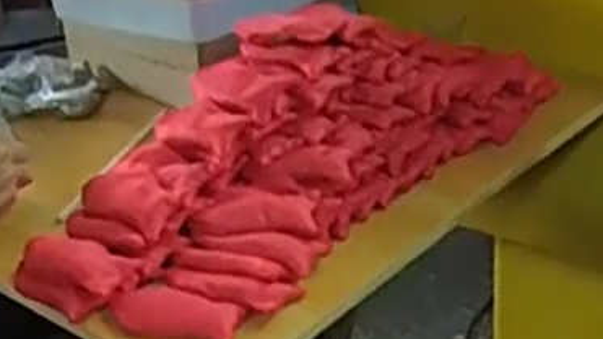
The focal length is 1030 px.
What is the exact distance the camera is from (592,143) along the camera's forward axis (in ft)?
3.491

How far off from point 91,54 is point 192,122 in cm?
32.2

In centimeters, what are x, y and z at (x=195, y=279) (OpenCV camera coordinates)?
(-7.4, 7.8, 72.4)

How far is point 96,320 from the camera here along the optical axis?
2.357 ft

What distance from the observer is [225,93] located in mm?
831

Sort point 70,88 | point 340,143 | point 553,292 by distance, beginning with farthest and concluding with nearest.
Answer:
1. point 553,292
2. point 70,88
3. point 340,143

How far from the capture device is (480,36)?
1.065 meters

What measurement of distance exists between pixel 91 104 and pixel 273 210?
0.342 metres

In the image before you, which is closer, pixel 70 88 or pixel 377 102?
pixel 377 102

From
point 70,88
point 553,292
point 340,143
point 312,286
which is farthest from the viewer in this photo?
point 553,292

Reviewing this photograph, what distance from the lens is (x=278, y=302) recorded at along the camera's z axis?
713mm

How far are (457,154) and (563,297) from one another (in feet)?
1.668

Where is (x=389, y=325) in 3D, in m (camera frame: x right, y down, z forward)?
(0.126, 0.224, 1.497)

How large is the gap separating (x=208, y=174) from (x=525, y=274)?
2.116 feet

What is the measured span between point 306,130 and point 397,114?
0.274 feet

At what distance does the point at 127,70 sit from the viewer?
1.067 m

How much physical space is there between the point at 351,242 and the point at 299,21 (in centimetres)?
19.7

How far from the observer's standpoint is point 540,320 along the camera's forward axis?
52.59 inches

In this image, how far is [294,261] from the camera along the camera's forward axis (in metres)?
0.743

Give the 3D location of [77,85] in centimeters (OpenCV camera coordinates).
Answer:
(-22.6, -8.5, 102.6)

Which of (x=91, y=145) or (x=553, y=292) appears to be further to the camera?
(x=553, y=292)

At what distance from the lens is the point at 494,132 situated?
90.7 cm

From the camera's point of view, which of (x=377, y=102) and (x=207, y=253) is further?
(x=377, y=102)
